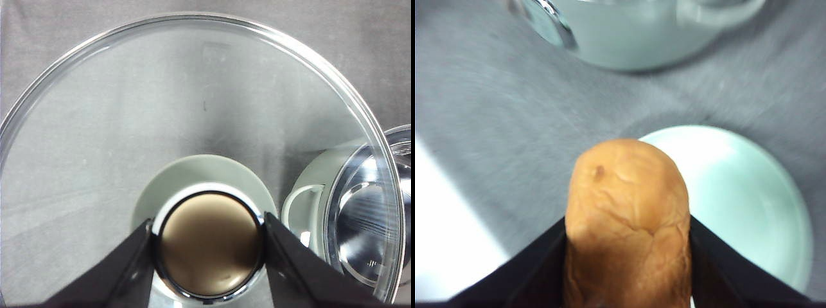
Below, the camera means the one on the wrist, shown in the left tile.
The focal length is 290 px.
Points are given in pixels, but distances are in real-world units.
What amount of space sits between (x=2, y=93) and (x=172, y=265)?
479mm

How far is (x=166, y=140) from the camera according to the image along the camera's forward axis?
0.437 metres

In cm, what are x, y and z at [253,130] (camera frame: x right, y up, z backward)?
(6.2, 3.6, -44.8)

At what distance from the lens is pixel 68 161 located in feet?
1.383

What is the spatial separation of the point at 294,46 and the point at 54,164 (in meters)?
0.381

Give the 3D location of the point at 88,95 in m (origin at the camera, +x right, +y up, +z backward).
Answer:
(-0.189, 0.088, -0.444)

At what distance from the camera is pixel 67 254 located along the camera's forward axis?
395mm

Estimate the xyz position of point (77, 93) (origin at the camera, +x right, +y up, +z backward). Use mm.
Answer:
(-206, 90, -443)

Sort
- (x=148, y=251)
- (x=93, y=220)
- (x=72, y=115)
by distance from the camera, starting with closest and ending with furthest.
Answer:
(x=148, y=251)
(x=93, y=220)
(x=72, y=115)

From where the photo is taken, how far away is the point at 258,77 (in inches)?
18.33

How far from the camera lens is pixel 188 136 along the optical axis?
17.32 inches

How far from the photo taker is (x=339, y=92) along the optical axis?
16.7cm

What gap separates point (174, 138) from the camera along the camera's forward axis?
0.438 m

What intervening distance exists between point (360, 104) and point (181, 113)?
31.5 cm

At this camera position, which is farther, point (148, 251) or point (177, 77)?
point (177, 77)

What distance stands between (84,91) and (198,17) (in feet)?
1.123

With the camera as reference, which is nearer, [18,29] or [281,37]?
[281,37]

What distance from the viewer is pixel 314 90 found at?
0.465 metres

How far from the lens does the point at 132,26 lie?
0.510 feet

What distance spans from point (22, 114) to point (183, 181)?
103mm

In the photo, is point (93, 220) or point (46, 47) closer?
point (93, 220)

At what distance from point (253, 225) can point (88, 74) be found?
0.435 m

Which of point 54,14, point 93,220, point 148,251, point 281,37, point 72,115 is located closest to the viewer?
point 148,251
